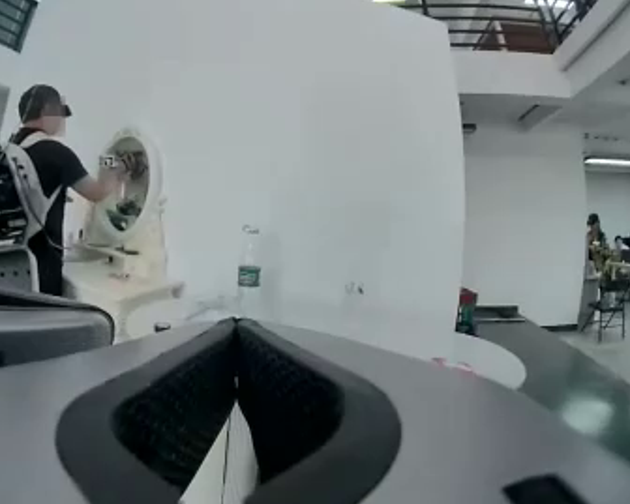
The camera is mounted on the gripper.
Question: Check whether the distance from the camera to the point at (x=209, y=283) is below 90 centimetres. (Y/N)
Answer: N

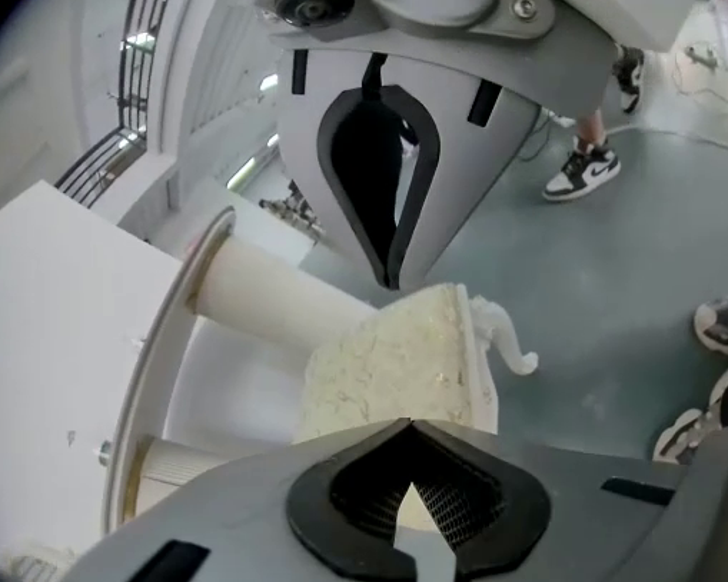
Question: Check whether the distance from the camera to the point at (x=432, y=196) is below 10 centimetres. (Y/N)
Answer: Y

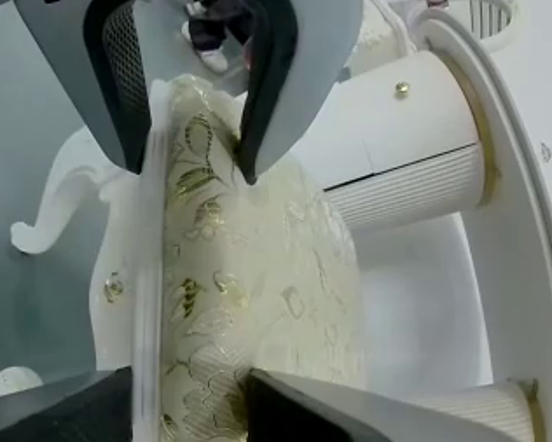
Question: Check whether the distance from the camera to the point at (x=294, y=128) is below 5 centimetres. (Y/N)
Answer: N

